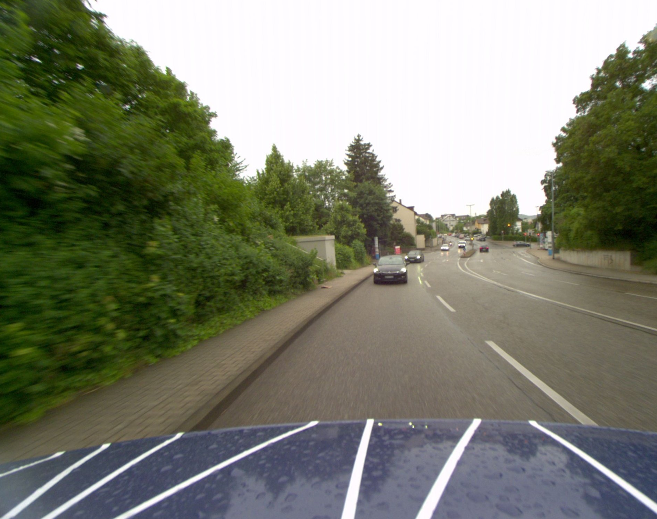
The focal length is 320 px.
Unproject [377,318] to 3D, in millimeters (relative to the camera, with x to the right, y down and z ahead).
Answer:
(1366, 1561, 8271)

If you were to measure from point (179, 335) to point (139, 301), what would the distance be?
2.96 feet

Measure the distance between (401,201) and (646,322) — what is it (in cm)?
7307

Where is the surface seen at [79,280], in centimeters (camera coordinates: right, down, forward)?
(-287, 25, 417)

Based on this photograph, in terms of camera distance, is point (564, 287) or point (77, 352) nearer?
point (77, 352)

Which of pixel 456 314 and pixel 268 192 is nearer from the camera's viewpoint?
pixel 456 314

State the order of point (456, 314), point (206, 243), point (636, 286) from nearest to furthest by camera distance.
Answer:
1. point (206, 243)
2. point (456, 314)
3. point (636, 286)

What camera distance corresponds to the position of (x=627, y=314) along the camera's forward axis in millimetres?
7059

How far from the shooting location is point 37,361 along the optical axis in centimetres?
352

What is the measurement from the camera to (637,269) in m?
16.1

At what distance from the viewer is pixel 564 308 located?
8342 mm

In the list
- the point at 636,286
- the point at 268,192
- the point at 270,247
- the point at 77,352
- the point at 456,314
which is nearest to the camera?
the point at 77,352

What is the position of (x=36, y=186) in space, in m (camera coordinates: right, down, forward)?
(-3.07, -0.79, 3.87)

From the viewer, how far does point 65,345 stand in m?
3.91

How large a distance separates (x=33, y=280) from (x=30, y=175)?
104 cm

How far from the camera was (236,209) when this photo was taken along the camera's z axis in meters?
9.19

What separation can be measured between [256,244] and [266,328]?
3.98m

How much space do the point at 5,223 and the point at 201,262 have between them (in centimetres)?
289

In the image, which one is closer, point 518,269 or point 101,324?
point 101,324

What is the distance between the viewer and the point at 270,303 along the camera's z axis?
32.0 feet

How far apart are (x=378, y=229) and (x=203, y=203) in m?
37.7

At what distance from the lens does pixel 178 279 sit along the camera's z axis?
5817 millimetres

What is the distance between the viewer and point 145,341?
16.8ft
